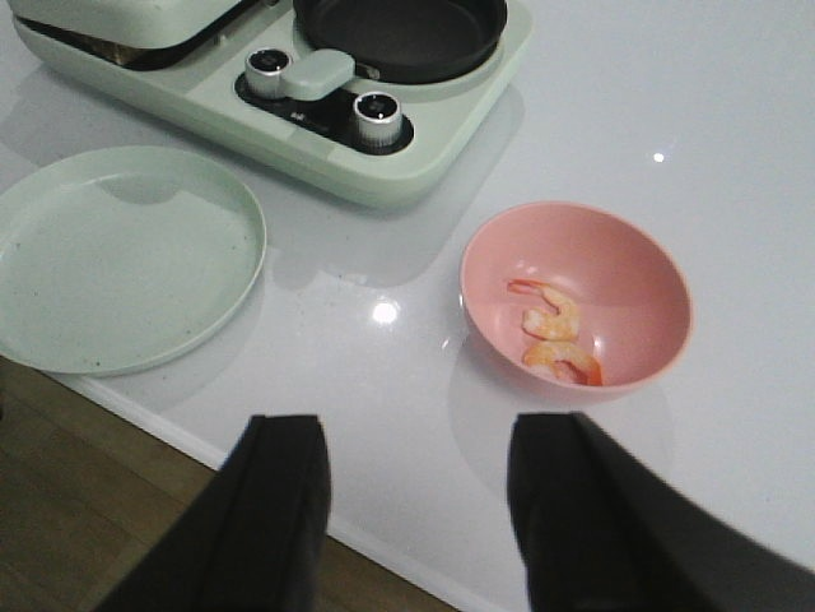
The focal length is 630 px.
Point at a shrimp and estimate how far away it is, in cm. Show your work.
Location: (562, 357)
Edges: (524, 352), (599, 367)
Size in the image = sqrt((599 - 524)^2 + (367 - 352)^2) = 76 px
Real size: about 4.5 cm
Distance = focal length * real size / size in the image = 630 * 4.5 / 76 = 37.3 cm
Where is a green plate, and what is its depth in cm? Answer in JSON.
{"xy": [134, 245], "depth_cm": 42.5}
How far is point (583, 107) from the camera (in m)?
0.558
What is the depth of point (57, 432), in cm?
112.8
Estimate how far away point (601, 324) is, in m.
0.404
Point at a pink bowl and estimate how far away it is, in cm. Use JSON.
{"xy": [592, 255], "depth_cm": 41.1}
